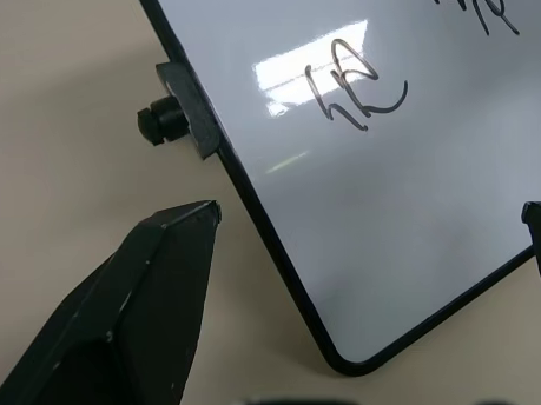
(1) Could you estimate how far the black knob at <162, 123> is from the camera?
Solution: 145 mm.
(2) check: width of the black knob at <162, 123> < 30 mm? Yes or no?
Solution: Yes.
